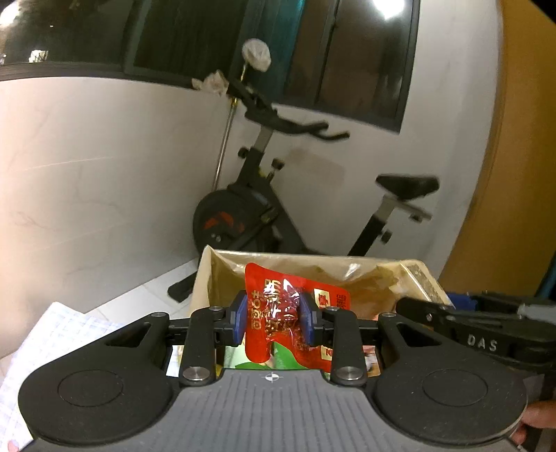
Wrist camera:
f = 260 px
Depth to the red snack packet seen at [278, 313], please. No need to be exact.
Approx. 140 millimetres.
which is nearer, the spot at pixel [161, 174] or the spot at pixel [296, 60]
The spot at pixel [161, 174].
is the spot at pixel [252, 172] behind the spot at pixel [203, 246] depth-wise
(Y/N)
N.
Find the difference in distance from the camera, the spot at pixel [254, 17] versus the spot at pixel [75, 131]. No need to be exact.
Approx. 580 millimetres.
